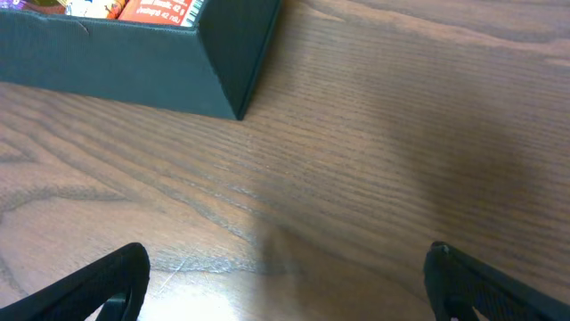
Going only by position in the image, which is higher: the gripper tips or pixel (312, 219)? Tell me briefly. In the image, pixel (312, 219) appears higher than the gripper tips.
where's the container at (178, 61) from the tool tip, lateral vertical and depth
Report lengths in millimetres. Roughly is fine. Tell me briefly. Go 54mm left, 55mm up and 83mm forward.
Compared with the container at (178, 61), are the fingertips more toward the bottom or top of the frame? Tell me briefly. The fingertips are closer to the bottom edge than the container at (178, 61).
